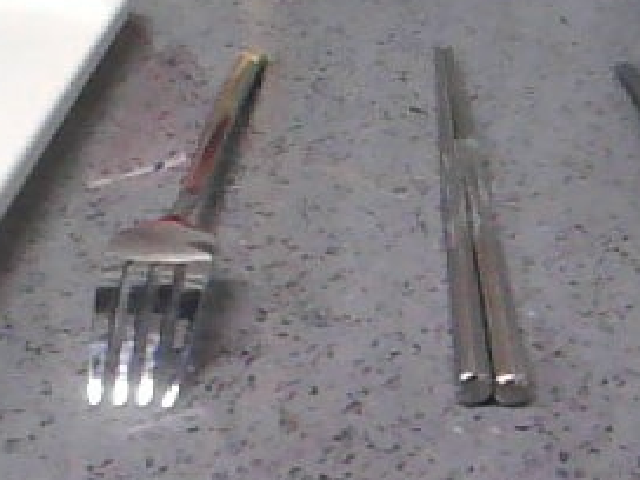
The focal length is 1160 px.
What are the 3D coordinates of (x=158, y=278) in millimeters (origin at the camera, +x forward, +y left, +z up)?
(242, 34, -8)

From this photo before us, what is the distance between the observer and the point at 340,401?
0.23 metres

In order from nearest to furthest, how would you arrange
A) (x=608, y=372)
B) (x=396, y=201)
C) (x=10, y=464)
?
(x=10, y=464), (x=608, y=372), (x=396, y=201)

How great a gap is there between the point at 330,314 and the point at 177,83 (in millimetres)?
138

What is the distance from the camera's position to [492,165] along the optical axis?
12.61 inches

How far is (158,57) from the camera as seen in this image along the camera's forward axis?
1.267 ft

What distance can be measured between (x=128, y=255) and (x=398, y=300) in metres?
0.06

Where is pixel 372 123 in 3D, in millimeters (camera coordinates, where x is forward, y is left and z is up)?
(344, -16, 34)

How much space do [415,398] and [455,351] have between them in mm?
19

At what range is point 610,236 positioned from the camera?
287 millimetres

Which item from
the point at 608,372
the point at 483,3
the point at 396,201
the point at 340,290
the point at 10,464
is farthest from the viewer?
the point at 483,3

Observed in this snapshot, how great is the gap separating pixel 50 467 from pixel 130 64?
0.644 ft

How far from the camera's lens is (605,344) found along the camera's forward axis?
9.71 inches

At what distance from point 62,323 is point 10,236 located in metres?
0.04

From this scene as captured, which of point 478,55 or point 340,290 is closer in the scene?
point 340,290

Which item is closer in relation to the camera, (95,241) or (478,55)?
(95,241)

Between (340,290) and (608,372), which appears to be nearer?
(608,372)

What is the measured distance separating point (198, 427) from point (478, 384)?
0.188 feet

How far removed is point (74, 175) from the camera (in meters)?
0.31

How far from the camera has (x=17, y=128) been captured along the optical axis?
1.095 feet

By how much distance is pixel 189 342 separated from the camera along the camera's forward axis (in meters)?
0.24

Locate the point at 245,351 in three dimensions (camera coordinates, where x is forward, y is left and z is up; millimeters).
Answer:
(244, 16, -24)

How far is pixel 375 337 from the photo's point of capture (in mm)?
248
